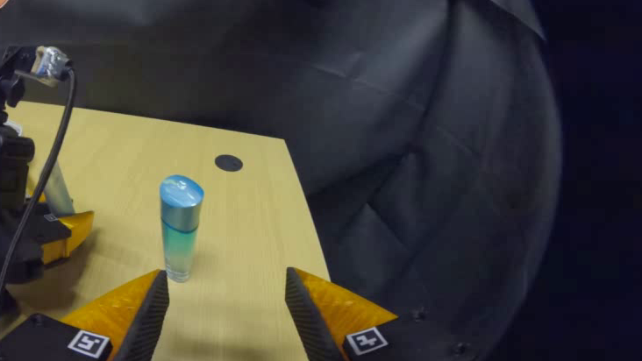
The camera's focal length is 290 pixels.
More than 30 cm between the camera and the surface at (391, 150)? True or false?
true

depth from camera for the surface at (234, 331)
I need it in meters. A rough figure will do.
roughly 0.26 m

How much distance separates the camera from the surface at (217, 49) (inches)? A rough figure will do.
roughly 19 in

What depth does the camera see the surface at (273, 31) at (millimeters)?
roughly 482 mm

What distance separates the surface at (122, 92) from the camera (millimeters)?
roughly 469 mm

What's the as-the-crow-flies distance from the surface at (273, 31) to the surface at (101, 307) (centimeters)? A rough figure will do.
roughly 57 cm

